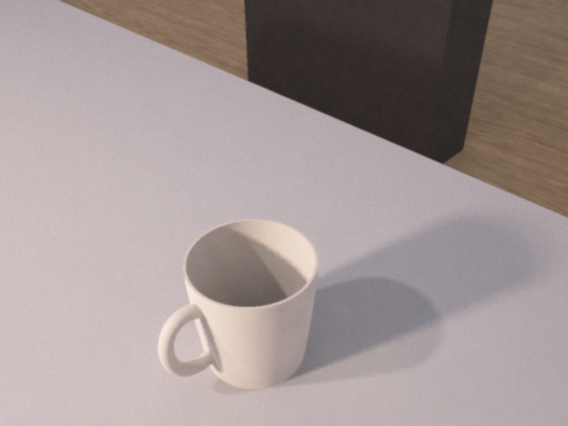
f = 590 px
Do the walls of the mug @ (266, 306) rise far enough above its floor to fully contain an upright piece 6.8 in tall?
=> no
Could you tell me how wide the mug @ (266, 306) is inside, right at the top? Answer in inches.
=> ~3.3 in
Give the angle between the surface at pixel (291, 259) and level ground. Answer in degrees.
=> ~86°
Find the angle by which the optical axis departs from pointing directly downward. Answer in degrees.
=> ~53°
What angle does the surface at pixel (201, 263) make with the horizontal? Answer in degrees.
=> ~87°
